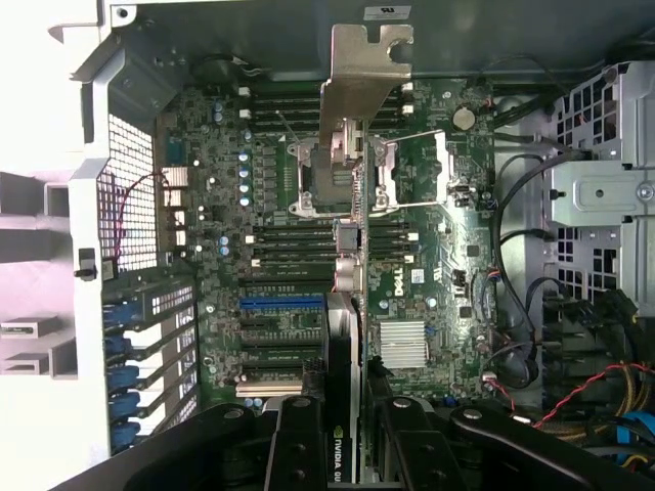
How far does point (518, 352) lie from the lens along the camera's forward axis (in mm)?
374

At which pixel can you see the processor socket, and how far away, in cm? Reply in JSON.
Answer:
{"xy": [415, 174], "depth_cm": 37.8}

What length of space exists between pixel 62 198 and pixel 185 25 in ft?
0.688

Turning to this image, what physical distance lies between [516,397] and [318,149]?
0.982ft

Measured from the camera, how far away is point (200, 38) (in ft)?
0.950

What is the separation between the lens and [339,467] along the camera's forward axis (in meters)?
0.129

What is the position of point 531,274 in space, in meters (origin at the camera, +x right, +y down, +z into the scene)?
(0.202, 0.024, 0.395)

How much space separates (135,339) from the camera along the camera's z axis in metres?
0.279

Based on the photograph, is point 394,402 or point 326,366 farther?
point 326,366

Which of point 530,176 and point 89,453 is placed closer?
point 89,453

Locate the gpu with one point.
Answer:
[345, 266]

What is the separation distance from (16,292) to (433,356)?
1.378ft

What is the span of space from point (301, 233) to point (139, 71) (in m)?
0.184

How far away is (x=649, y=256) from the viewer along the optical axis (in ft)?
0.977

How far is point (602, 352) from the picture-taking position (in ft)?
0.997

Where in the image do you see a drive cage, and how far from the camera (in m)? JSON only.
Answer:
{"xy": [604, 195], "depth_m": 0.297}

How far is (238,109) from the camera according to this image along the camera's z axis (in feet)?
1.235

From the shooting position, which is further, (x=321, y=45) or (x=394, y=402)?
(x=321, y=45)

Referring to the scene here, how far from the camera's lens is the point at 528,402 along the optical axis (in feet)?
1.235

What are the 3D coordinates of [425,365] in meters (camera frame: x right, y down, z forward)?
(0.093, 0.110, 0.381)
